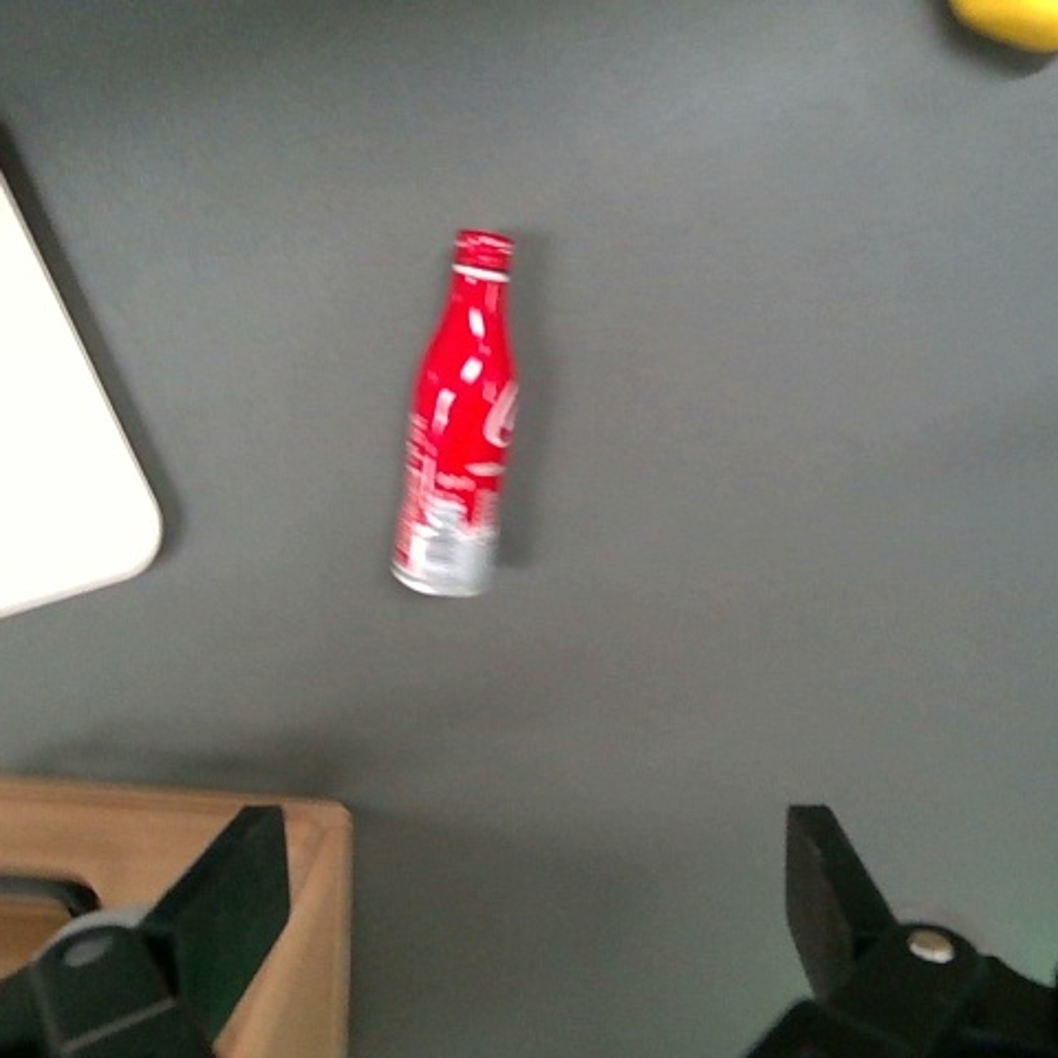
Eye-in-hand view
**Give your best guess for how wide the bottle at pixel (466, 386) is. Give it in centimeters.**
roughly 5.0 centimeters

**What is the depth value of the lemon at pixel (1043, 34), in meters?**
roughly 0.405 meters

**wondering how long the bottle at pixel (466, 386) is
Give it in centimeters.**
roughly 19.0 centimeters

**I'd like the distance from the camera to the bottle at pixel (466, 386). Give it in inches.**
roughly 16.7 inches

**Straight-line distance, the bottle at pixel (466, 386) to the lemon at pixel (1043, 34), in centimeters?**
roughly 32.7 centimeters

